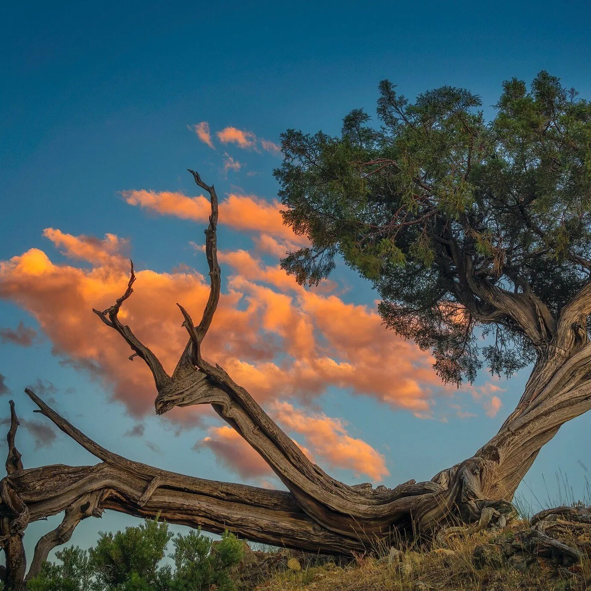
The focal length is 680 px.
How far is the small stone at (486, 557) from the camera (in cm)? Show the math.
Endpoints: (472, 556), (504, 557)
Real size ≈ 35.8 cm
Size in pixels = √((504 − 472)² + (557 − 556)²) = 32 px
Distance from the camera = focal length × real size ÷ size in pixels = 680 × 35.8 ÷ 32 = 760.7 cm
